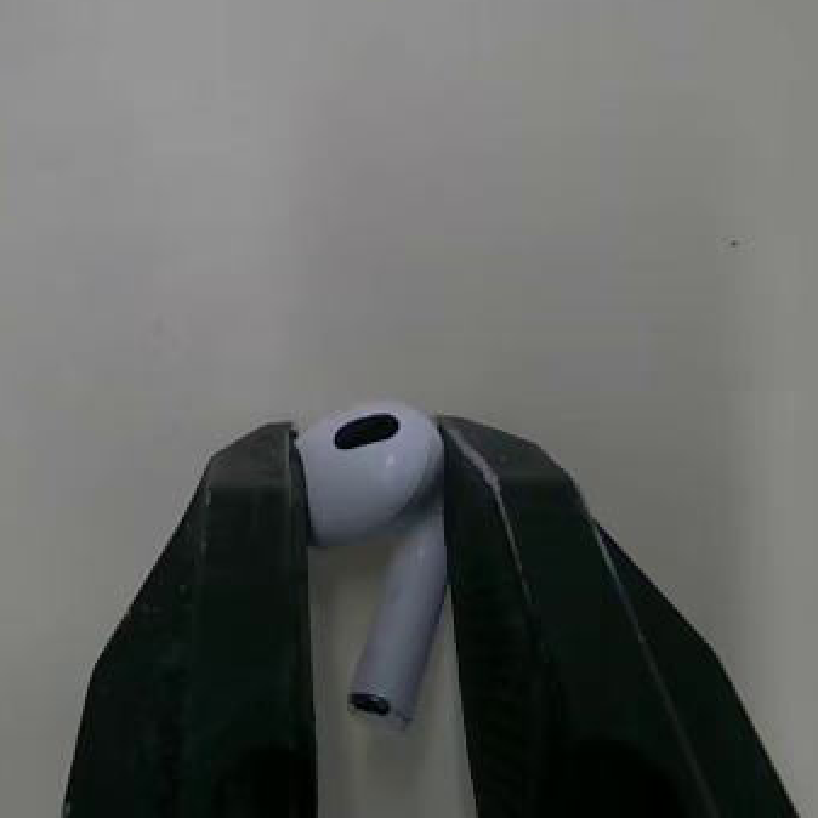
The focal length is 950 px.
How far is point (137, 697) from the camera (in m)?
0.065
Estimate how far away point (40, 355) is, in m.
0.107
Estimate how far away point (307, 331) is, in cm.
10.6
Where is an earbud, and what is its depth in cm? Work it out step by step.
Position in the image: (372, 459)
Edges: (363, 406), (415, 702)
Size in pixels = √((415 − 363)² + (702 − 406)²) = 301 px
True size ≈ 3.0 cm
Distance = focal length × true size ÷ size in pixels = 950 × 3.0 ÷ 301 = 9.5 cm
